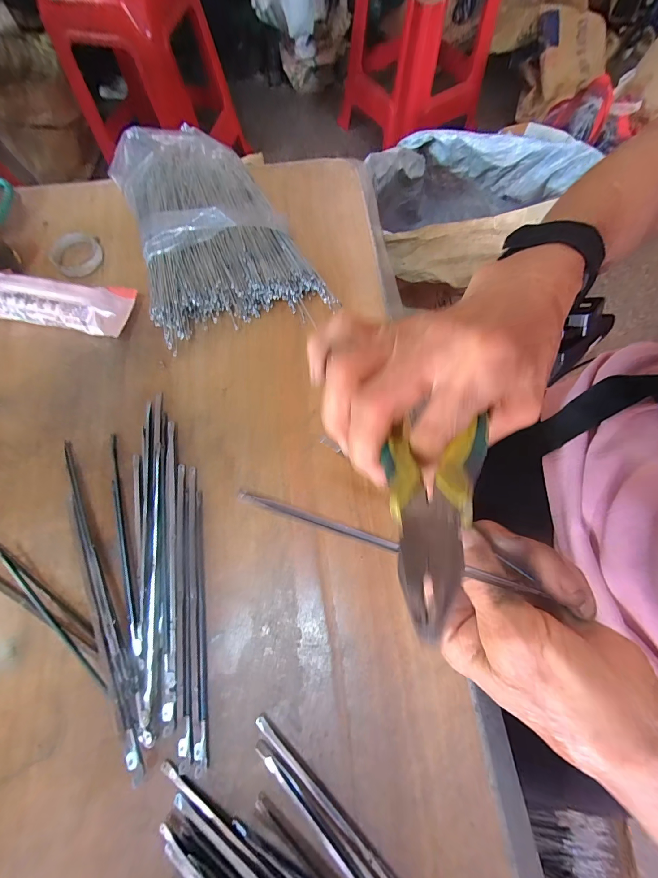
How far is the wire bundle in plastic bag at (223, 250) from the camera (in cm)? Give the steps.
Endpoints: (187, 125), (244, 320)
Physical size ≈ 19.5 cm
Size in the image = √((244 − 187)² + (320 − 125)²) = 203 px
Focal length ≈ 330 px
Distance from the camera = focal length × physical size ÷ size in the image = 330 × 19.5 ÷ 203 = 31.7 cm
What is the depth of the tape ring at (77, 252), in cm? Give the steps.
Endpoints: (49, 255), (104, 255)
Physical size ≈ 5.4 cm
Size in the image = 104 − 49 = 55 px
Distance from the camera = focal length × physical size ÷ size in the image = 330 × 5.4 ÷ 55 = 32.4 cm
